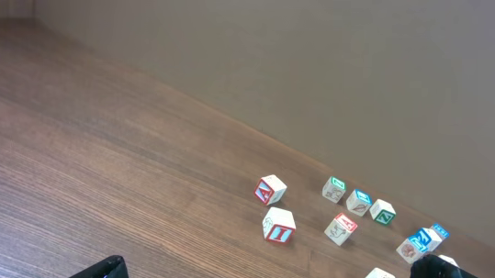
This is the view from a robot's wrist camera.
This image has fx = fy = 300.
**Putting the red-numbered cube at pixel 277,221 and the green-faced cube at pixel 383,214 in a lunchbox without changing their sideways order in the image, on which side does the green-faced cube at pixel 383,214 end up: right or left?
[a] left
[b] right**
b

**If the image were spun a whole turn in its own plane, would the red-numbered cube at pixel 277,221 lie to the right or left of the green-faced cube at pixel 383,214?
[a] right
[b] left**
b

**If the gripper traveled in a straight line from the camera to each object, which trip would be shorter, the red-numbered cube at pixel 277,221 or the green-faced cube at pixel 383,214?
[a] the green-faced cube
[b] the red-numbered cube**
b

